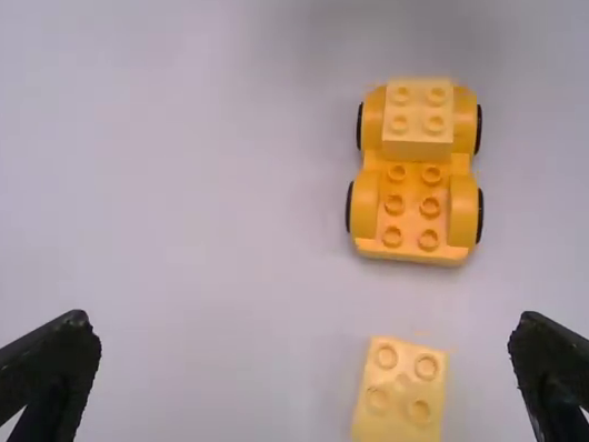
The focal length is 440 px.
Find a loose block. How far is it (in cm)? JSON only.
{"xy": [401, 391], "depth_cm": 16.8}
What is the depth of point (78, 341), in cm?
8.8
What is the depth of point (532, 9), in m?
0.268
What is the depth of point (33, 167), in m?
0.290
